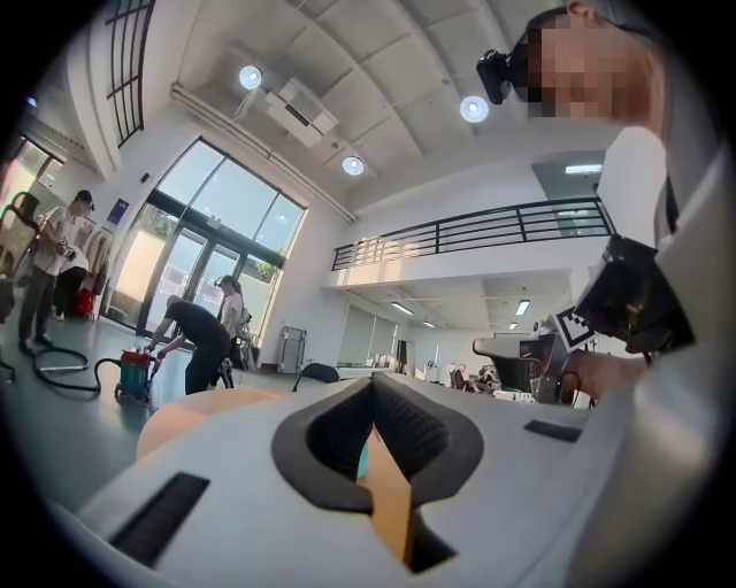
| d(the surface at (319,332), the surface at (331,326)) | 42 centimetres |
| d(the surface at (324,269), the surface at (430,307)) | 298 centimetres |
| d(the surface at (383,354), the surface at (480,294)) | 404 centimetres |
